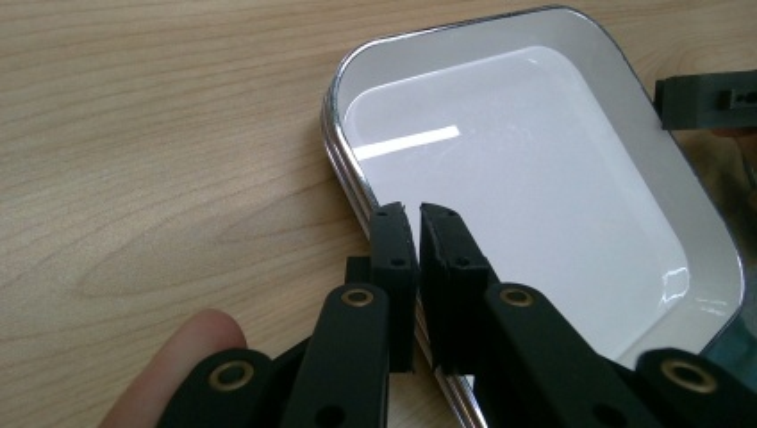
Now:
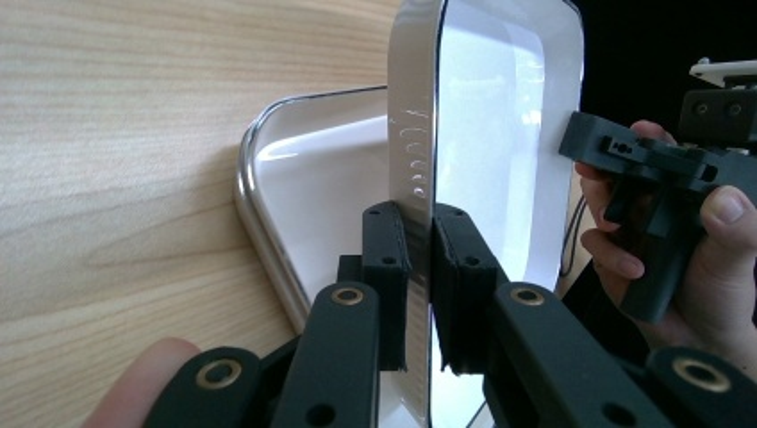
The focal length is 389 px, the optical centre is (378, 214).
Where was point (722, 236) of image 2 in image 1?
out of view
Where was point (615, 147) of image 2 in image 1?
moved
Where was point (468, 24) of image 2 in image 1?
out of view
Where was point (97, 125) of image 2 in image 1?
[217, 127]
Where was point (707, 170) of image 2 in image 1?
out of view
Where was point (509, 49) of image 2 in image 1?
out of view
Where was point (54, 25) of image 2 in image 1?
[180, 53]
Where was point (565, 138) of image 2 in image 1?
moved
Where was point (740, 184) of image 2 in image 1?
out of view
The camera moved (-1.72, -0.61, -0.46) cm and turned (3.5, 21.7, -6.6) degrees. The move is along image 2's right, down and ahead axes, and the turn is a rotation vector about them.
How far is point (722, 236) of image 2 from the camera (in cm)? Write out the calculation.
Same point in image 1: out of view, so can't triangulate
Depth ~ 19.6 cm
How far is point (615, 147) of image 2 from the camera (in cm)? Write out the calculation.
Same point in image 1: it moved, so can't triangulate
Depth ~ 19.4 cm
